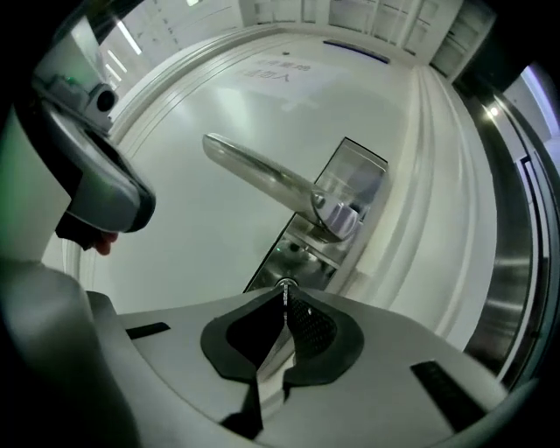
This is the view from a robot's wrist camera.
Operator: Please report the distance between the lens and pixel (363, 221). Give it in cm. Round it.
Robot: 13 cm
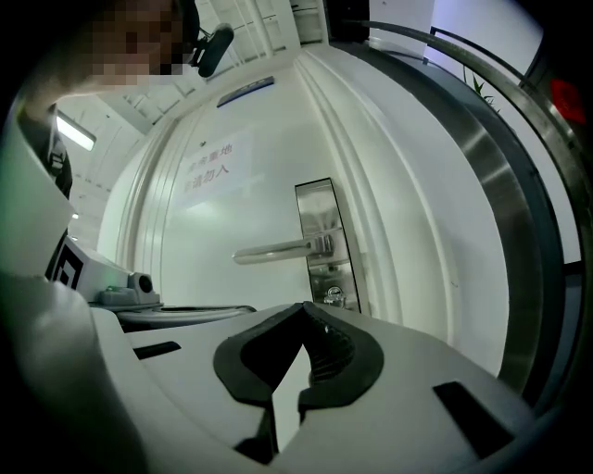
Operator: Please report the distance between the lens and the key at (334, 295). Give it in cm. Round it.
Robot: 19 cm
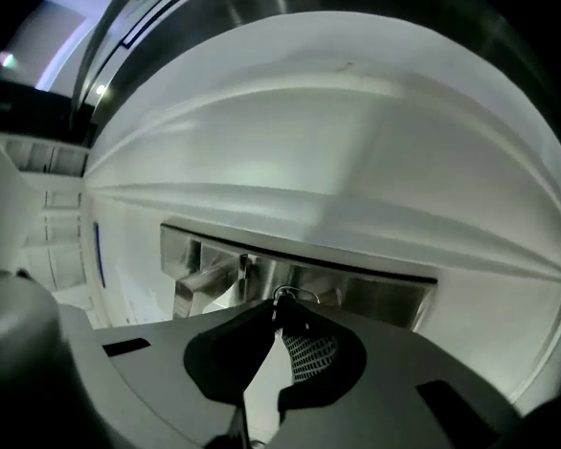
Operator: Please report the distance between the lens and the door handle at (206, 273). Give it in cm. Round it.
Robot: 11 cm
